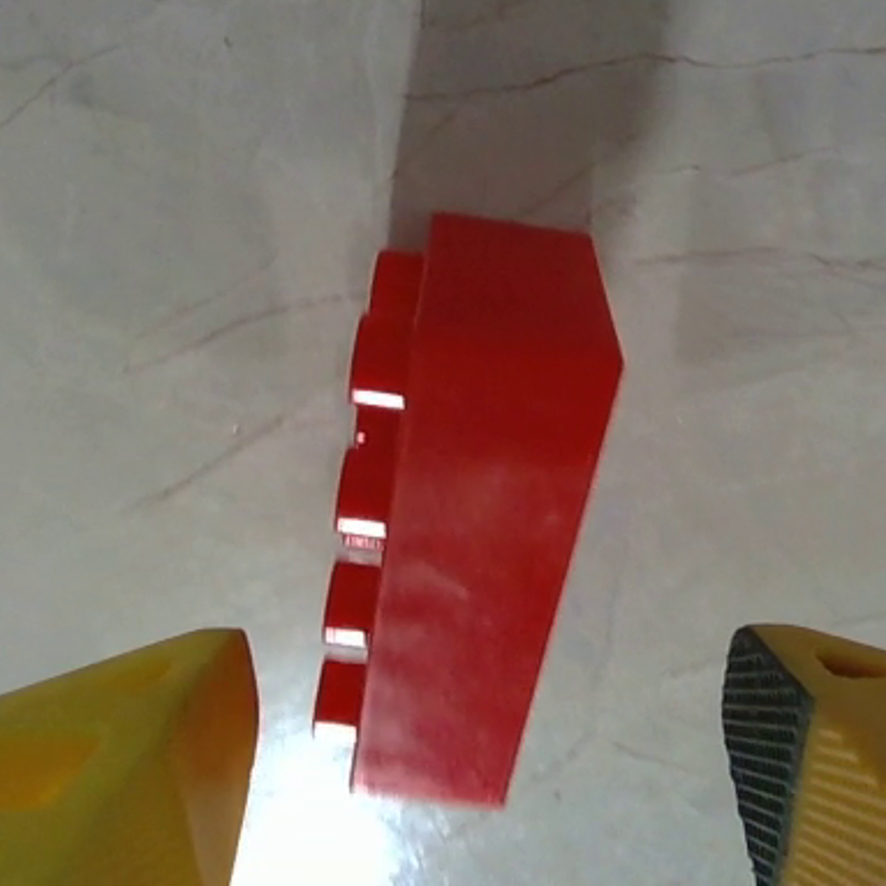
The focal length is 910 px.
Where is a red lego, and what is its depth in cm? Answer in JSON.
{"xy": [466, 517], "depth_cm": 8.9}
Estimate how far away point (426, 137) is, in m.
0.103
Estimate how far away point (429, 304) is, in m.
0.085
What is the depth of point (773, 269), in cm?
11.0
